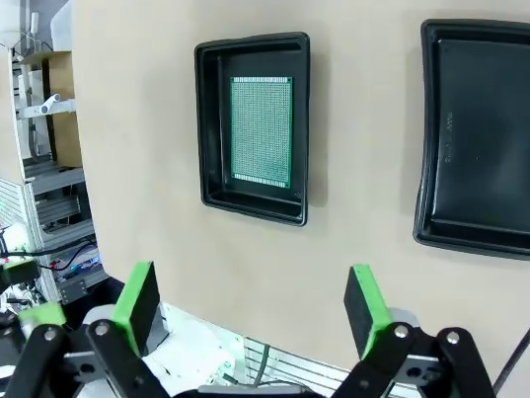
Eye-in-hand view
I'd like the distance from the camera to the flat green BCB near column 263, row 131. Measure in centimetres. Roughly 38.7 cm from the viewpoint.
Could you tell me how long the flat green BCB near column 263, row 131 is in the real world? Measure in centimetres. Maybe 11.9 cm.
